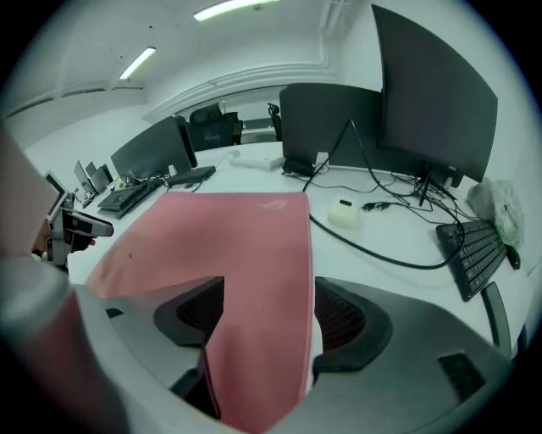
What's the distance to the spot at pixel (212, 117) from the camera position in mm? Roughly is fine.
The spot at pixel (212, 117) has a depth from the camera of 900 mm.

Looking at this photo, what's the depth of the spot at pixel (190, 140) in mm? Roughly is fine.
The z-distance from the camera to the spot at pixel (190, 140) is 437 mm.

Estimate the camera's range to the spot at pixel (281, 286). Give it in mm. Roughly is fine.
The spot at pixel (281, 286) is at a depth of 134 mm.

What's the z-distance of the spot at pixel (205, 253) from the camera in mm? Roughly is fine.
The spot at pixel (205, 253) has a depth from the camera of 175 mm.

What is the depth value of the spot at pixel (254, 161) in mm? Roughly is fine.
The distance between the camera and the spot at pixel (254, 161) comes out to 426 mm.

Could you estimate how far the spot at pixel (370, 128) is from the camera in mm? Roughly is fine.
The distance between the lens and the spot at pixel (370, 128) is 259 mm.

